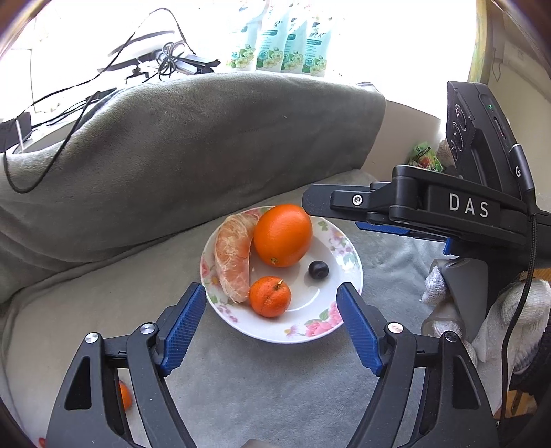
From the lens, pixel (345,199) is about 4in away.
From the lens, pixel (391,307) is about 9in away.
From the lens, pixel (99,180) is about 6in away.
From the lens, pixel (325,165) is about 15in away.
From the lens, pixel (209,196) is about 11in away.
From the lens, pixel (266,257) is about 9in away.
